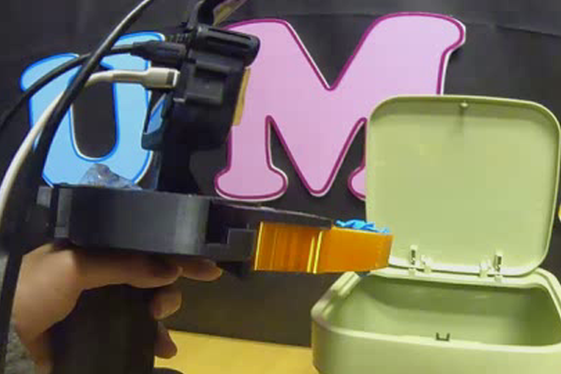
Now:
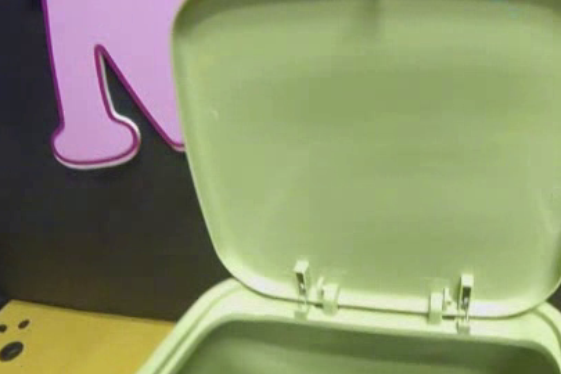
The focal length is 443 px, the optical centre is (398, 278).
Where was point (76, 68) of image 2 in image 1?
[248, 129]
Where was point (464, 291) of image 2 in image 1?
[498, 260]
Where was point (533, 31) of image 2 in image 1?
[527, 134]
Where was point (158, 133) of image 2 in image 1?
[302, 183]
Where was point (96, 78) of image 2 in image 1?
[262, 138]
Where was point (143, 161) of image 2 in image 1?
[285, 201]
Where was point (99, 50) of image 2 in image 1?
[268, 119]
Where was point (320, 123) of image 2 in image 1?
[435, 173]
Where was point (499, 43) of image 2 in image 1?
[513, 139]
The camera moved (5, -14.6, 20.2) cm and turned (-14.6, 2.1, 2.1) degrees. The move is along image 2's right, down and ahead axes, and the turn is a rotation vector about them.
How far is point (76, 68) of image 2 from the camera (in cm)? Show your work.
Same point in image 1: (248, 129)
Lens distortion: too large to triangulate
Estimated depth ≈ 27.6 cm
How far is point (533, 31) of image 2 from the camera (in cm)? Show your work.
Same point in image 1: (527, 134)
Lens distortion: too large to triangulate
Estimated depth ≈ 14.3 cm
